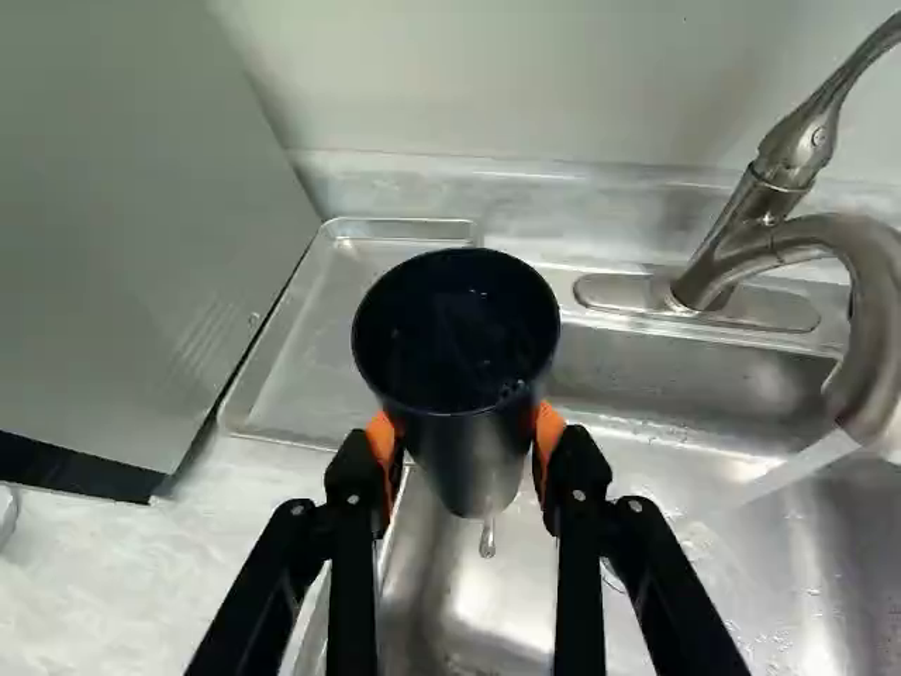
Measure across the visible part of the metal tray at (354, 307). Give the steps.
Real span ≈ 32.9 cm
Opposite edges: (273, 442), (409, 218)
Span in pixels = √((409 − 273)² + (442 − 218)²) = 262 px
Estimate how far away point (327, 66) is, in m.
0.361
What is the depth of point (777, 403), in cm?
42.9
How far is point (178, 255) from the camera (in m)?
0.286
